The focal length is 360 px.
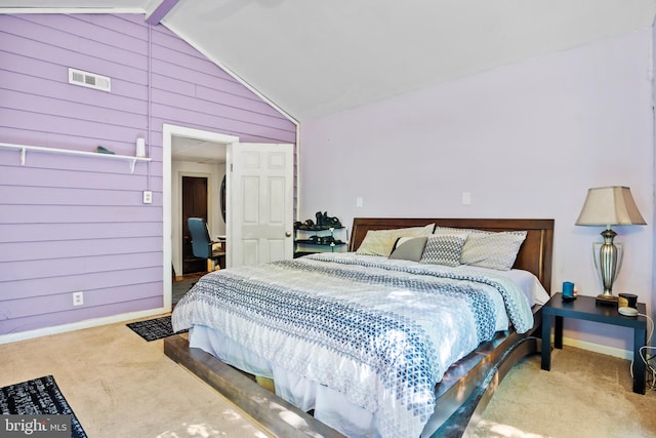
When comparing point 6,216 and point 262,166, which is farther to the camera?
point 262,166

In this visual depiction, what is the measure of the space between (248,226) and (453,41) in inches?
118

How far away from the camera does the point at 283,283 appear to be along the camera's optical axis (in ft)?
7.42

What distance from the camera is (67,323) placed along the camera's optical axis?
334cm

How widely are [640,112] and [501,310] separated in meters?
1.94

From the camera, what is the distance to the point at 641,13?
2596 mm

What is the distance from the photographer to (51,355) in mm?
2762

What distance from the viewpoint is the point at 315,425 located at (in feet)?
5.37

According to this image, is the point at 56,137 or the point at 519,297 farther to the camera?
the point at 56,137

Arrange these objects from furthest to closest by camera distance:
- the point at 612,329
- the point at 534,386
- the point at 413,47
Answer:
the point at 413,47 → the point at 612,329 → the point at 534,386

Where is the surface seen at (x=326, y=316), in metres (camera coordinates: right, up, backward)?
(-0.01, -0.46, -1.72)

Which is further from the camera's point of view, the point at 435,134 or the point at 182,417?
the point at 435,134

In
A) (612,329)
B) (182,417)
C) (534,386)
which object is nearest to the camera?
(182,417)

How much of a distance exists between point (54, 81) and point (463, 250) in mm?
3929

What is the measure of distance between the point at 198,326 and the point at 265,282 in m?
0.66

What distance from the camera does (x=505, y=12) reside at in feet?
9.34

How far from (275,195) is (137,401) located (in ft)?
9.49

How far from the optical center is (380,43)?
3504mm

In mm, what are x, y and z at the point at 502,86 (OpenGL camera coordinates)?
(1640, 1241, -3391)

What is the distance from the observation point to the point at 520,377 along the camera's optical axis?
248cm

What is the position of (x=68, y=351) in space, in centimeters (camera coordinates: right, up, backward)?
(-204, -104, -284)

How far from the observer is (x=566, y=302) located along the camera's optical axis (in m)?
2.71

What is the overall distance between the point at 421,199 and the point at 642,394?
233 cm
